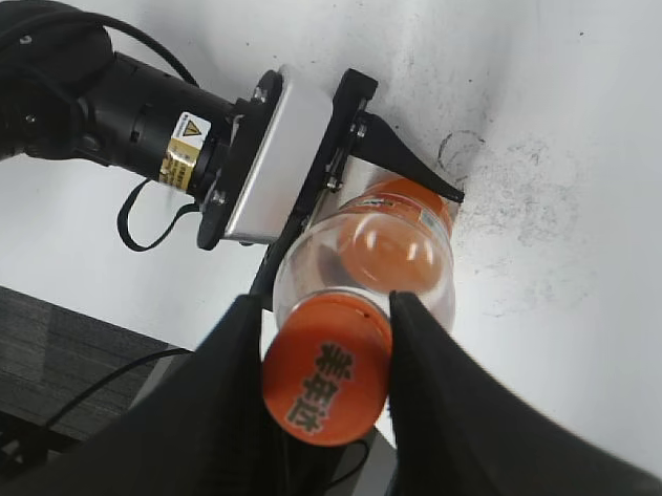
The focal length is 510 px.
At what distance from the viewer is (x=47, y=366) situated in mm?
1503

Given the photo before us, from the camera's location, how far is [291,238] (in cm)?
27.8

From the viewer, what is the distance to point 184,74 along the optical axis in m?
0.307

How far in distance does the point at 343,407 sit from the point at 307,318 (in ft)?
0.064

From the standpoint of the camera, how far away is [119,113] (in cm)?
24.5

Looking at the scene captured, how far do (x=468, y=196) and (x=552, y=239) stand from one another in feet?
0.189

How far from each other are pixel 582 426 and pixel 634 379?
0.045m

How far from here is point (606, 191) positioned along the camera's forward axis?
0.309 meters

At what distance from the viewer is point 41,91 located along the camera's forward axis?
0.753 feet

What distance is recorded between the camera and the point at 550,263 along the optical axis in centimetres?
32.5

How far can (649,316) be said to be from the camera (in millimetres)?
319

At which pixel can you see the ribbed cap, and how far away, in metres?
[327,386], 0.107 metres

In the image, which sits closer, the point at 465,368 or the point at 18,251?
the point at 465,368

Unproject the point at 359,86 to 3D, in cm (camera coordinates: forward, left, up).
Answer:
(27.2, -1.5, 8.6)

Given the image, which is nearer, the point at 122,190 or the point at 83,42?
the point at 83,42

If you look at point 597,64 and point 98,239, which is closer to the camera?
point 597,64

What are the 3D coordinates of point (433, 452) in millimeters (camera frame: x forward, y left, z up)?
(76, -15, -30)

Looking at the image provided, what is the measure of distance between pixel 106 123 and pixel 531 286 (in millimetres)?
264
